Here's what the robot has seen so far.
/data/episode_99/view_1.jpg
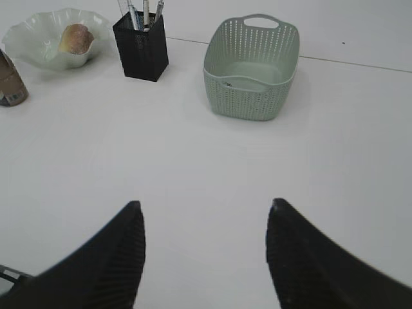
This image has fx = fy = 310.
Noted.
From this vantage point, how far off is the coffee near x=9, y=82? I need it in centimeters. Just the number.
56.3
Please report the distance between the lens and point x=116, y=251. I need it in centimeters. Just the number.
8.6
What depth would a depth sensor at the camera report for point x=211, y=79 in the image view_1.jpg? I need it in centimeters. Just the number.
50.1
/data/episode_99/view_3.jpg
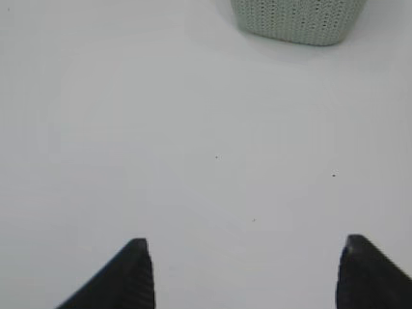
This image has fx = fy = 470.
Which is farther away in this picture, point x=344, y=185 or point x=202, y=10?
point x=202, y=10
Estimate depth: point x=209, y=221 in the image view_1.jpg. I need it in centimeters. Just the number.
42.6
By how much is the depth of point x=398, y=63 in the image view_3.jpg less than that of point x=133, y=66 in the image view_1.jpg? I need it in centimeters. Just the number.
15.9
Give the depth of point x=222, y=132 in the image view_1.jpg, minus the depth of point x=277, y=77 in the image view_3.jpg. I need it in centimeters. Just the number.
7.5
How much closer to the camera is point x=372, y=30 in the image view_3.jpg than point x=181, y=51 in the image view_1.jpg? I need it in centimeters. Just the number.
21.3
